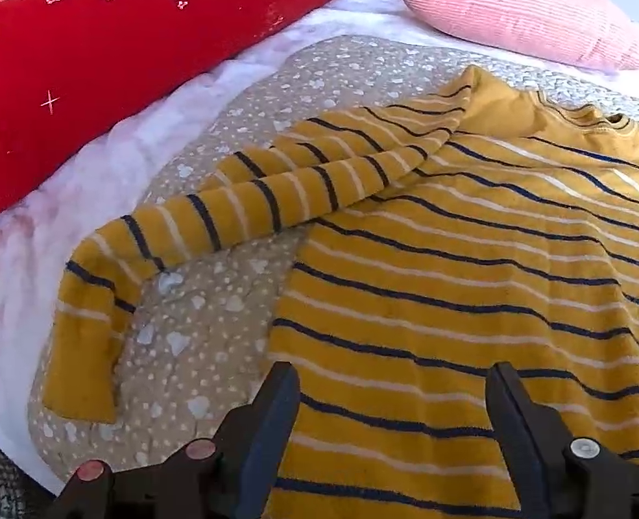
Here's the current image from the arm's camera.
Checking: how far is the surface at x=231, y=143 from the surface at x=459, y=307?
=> about 0.248 m
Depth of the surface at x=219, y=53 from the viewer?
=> about 0.464 m
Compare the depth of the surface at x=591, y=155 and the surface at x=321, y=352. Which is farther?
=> the surface at x=591, y=155
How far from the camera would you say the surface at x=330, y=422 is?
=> about 0.186 m
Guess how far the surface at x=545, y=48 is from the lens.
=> about 0.477 m
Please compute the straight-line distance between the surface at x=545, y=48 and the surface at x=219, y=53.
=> about 0.477 m
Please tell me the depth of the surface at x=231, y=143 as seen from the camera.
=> about 0.353 m
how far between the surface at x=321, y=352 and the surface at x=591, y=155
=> about 0.333 m
